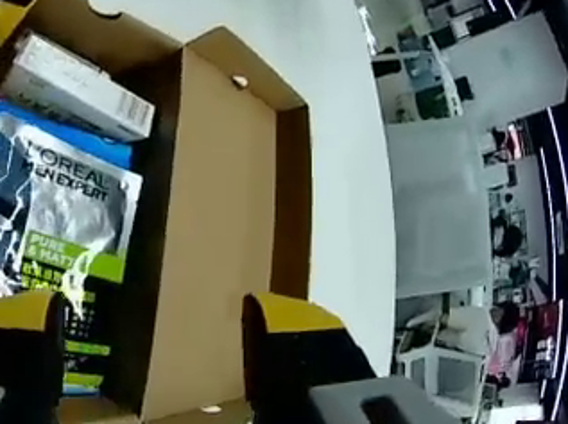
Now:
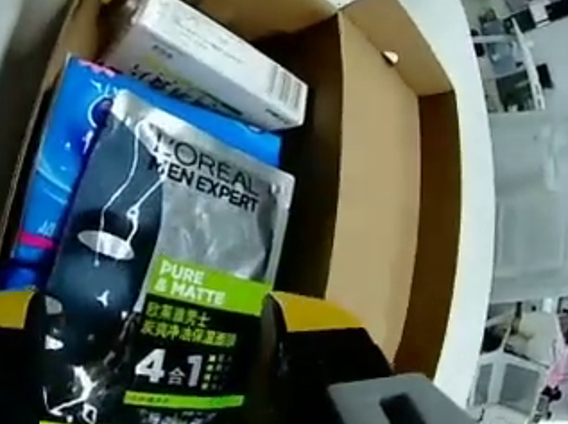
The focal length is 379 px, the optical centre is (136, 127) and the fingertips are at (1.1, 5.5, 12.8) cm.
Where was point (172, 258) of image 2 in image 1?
[40, 232]
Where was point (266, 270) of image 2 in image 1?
[118, 246]
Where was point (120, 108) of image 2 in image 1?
[1, 125]
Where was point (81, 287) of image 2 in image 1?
out of view
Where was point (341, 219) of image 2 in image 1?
[172, 209]
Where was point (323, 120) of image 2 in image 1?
[166, 134]
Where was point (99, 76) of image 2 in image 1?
out of view
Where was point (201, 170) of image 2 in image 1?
[61, 169]
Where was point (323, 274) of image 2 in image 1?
[160, 250]
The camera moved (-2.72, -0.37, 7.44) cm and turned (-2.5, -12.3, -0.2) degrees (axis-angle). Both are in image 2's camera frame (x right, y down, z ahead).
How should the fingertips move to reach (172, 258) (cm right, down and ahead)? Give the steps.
In image 1: (40, 232)
Lens distortion: too large to triangulate
Estimated depth ≈ 16.3 cm
Right of the camera ≈ 1.6 cm
Down from the camera ≈ 5.9 cm
From the fingertips = (right, down, depth) - fingertips = (1.6, 5.9, 16.3) - (1.1, 5.5, 12.8) = (0.5, 0.4, 3.5) cm
Between the fingers? no
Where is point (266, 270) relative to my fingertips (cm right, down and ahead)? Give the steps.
In image 1: (118, 246)
Lens distortion: too large to triangulate
Estimated depth ≈ 18.2 cm
Right of the camera ≈ 6.9 cm
Down from the camera ≈ 7.6 cm
From the fingertips = (right, down, depth) - fingertips = (6.9, 7.6, 18.2) - (1.1, 5.5, 12.8) = (5.8, 2.1, 5.4) cm
Between the fingers? no
